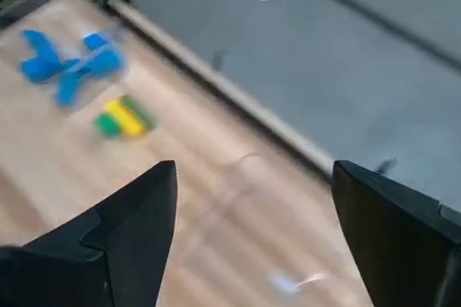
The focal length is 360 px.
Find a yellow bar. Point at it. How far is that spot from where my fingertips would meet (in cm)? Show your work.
Where the fingertips would meet: at (261, 174), depth ≈ 10.9 cm
Yellow bar: at (130, 124), depth ≈ 59.9 cm
Forward = object depth - fingertip depth = 59.9 - 10.9 = 49.0 cm
Right of the fingertips ≈ -16.8 cm
Down from the fingertips ≈ 0.0 cm
Total distance = √(forward² + right² + down²) = √(49.0² + (-16.8)² + 0.0²) = 51.8 cm
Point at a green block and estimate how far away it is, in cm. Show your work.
Location: (105, 122)
Edge pixels: (97, 116), (117, 136)
Size in the image = √((117 - 97)² + (136 - 116)²) = 28 px
Real size ≈ 4.5 cm
Distance from the camera = focal length × real size / size in the image = 360 × 4.5 / 28 = 57.9 cm
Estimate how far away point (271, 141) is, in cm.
60.2
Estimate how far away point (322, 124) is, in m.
1.630
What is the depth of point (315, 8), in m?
2.005
